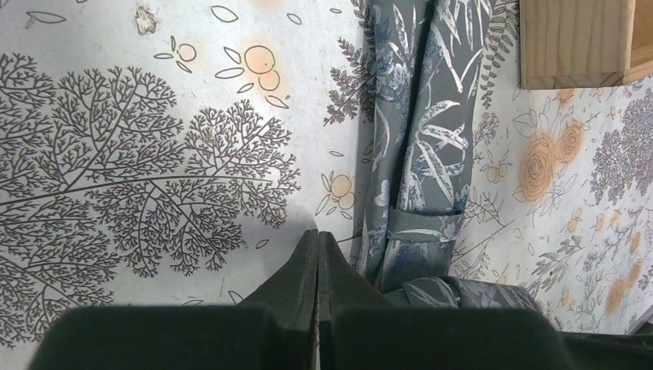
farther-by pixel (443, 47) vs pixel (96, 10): 0.055 m
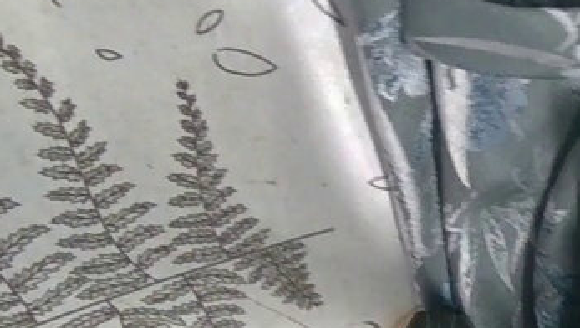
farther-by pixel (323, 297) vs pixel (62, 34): 0.022 m
